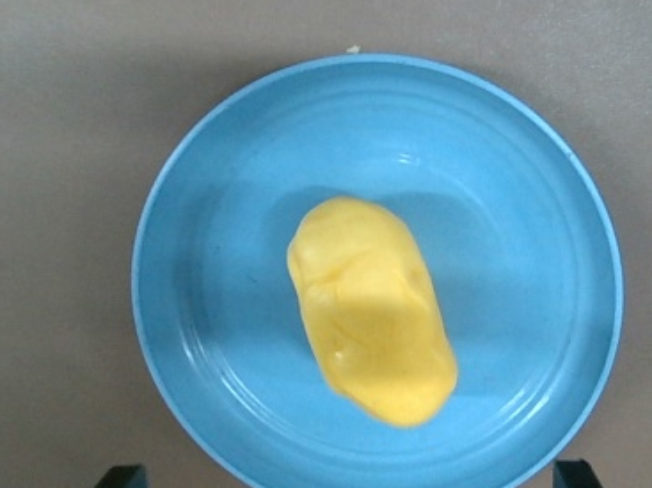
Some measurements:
[request] which of the point at (73, 180) and the point at (341, 304) does the camera see from farther away
[reply] the point at (73, 180)
[request] Roughly how far is the point at (341, 190) from the point at (448, 426) in the actual scene?
[reply] 11.3 cm
[request] Give an estimate of the distance between the point at (341, 304) and the point at (311, 471).
[reply] 10.2 cm
[request] What's the distance from my viewpoint to the point at (311, 471)?
[reply] 30.7 cm
[request] Let me know the depth of the point at (341, 190).
[reply] 28.6 cm
[request] what's the real distance the point at (375, 433) to the point at (73, 180)
[reply] 17.2 cm
